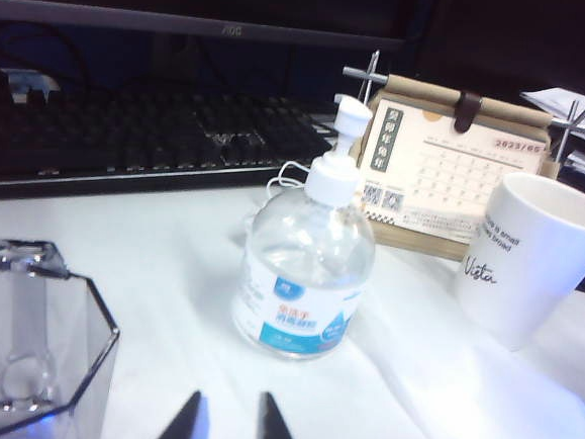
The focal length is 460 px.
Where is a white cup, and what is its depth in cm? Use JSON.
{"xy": [527, 257], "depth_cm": 32.2}
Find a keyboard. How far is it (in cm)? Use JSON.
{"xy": [57, 144], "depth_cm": 40.3}
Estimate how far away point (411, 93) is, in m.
0.435
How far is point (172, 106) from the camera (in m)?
0.509
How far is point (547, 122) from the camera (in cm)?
43.6
